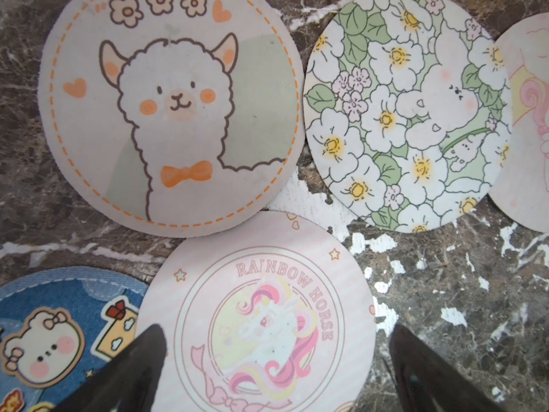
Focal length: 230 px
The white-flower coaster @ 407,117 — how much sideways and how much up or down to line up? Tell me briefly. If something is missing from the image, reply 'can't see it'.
10.4 centimetres right and 6.3 centimetres up in the gripper's frame.

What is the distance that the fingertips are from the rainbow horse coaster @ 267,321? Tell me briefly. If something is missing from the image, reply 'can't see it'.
Approximately 8.5 centimetres.

